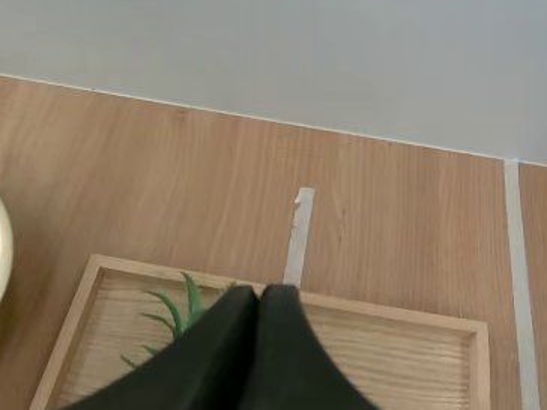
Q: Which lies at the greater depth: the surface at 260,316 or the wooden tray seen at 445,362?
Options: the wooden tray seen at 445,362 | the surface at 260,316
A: the wooden tray seen at 445,362
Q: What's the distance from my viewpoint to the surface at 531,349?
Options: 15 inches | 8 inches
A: 15 inches
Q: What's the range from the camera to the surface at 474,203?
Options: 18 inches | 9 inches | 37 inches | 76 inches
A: 18 inches
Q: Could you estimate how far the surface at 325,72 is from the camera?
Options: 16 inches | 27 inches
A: 16 inches
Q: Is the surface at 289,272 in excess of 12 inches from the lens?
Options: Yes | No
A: Yes
